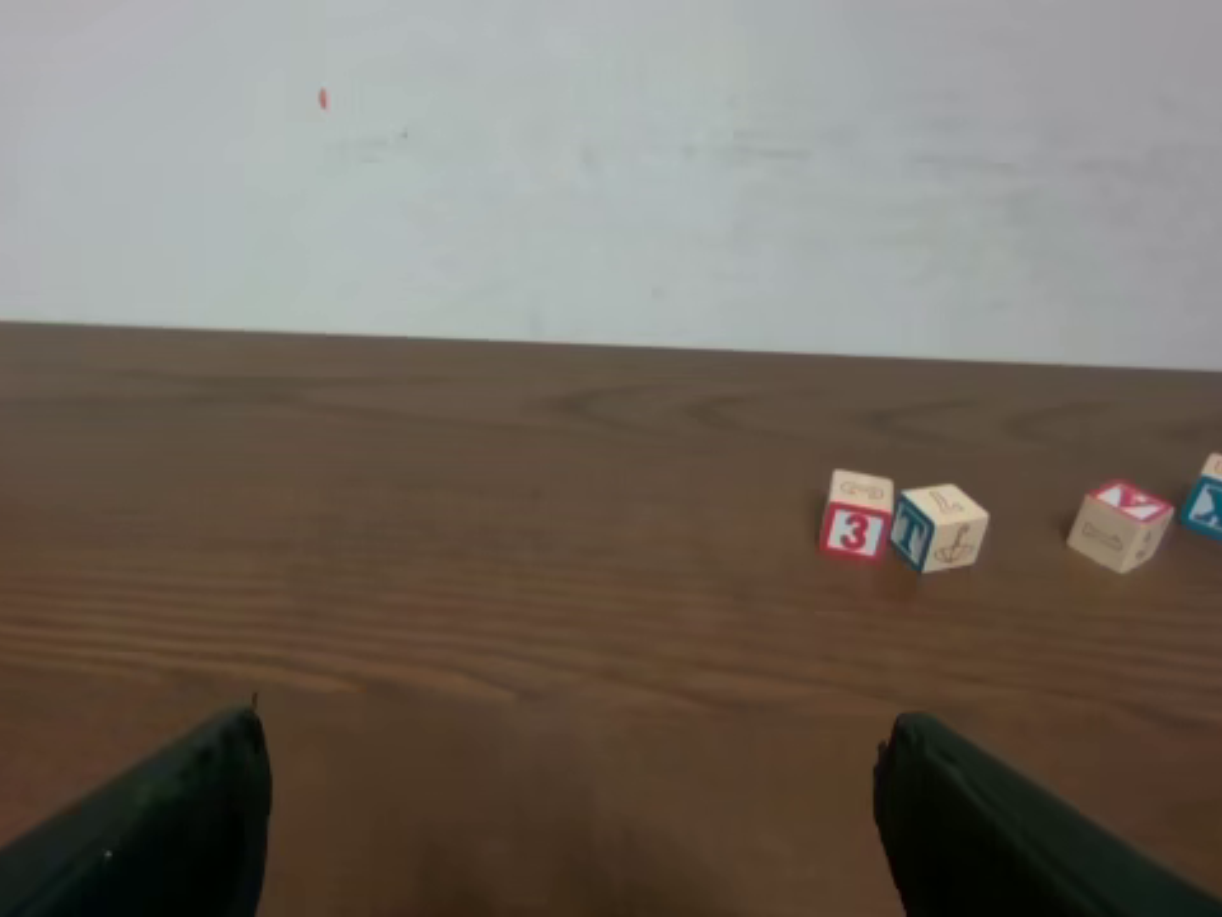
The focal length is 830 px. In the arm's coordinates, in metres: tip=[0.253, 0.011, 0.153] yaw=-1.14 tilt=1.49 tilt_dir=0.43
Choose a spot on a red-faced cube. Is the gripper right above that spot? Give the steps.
Red-faced cube: at (856, 523)
Going straight down, the gripper lands: below the picture
Error right in the picture ≈ 0.139 m
Error up in the picture ≈ 0.262 m
Picture right, in the arm's axes = (cos(yaw), sin(yaw)) = (cos(-1.14), sin(-1.14)) = (0.418, -0.909)
Picture up, in the arm's axes = (-sin(yaw), cos(yaw)) = (0.909, 0.418)
Move = error right · picture right + error up · picture up = 0.139 · (0.418, -0.909) + 0.262 · (0.909, 0.418) = (0.296, -0.017) m
Target = tip + move = (0.253, 0.011) + (0.296, -0.017) = (0.549, -0.006) m
Distance to move = √(0.296² + (-0.017)²) = 0.296 m
Lined up (within 0.02 m)? 0.296 ≥ 0.02, so no
